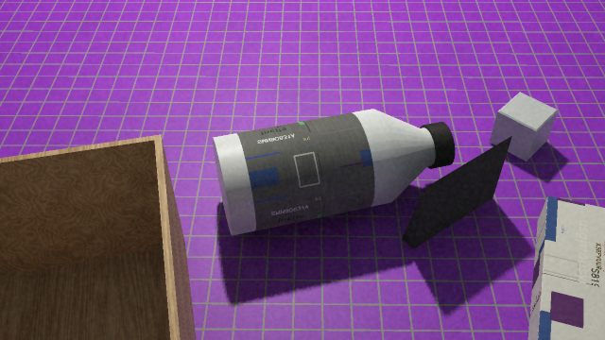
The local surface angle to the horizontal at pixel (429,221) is 90 degrees.
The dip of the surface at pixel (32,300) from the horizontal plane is 0 degrees.
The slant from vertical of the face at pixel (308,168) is 48 degrees.
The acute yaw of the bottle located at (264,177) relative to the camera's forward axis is 75 degrees.
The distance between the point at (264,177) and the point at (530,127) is 8 in.
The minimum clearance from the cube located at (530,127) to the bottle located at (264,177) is 2 in.
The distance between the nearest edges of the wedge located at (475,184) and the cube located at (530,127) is 2 in.
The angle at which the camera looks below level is 45 degrees.
